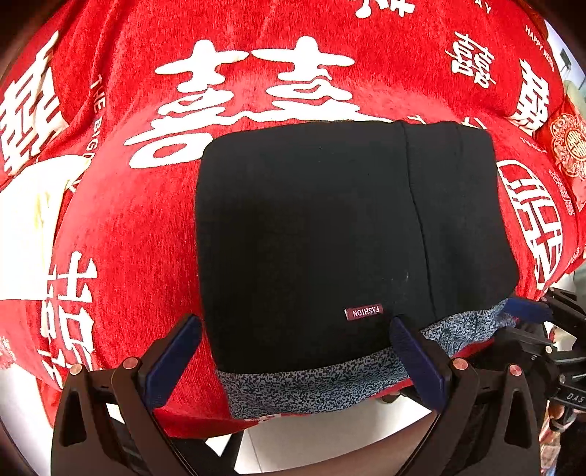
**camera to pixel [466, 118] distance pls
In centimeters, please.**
37.9 cm.

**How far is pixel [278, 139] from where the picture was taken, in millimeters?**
148 mm.

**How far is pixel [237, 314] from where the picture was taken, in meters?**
0.114 m.

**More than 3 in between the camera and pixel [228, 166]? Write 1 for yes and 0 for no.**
1

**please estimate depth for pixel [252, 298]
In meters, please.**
0.116 m.

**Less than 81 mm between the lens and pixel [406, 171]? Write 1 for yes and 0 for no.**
0

